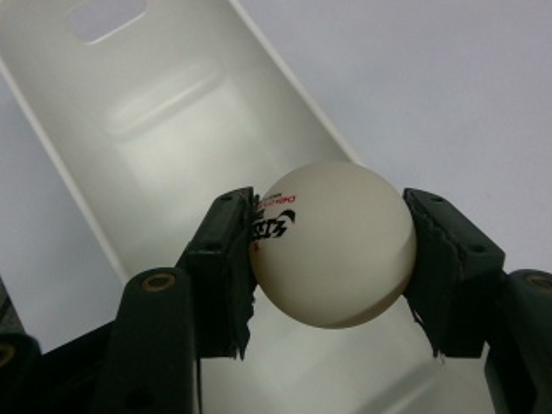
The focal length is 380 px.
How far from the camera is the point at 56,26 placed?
7.41 inches

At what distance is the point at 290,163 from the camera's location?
0.773 feet

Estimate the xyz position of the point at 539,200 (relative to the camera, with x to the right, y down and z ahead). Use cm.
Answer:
(15.9, -0.4, 21.7)

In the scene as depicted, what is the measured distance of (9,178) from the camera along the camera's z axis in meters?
0.254

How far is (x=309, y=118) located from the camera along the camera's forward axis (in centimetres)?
24.1

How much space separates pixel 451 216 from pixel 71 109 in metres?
0.212

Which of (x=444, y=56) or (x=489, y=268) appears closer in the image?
(x=489, y=268)

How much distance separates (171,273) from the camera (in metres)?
0.073

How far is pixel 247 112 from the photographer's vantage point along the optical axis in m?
0.246

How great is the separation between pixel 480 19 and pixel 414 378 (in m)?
0.238

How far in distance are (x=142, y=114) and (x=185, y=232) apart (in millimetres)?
85

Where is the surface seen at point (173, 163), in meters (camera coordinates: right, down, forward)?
(-0.065, -0.028, 0.242)

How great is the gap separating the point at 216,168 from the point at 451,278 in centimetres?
18.7

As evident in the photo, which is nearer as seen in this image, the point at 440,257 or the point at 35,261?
the point at 440,257

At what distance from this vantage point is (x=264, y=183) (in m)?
0.234

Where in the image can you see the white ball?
[332,247]

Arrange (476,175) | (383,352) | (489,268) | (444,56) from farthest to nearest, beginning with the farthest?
(444,56) > (476,175) > (383,352) > (489,268)

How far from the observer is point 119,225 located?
0.226 m
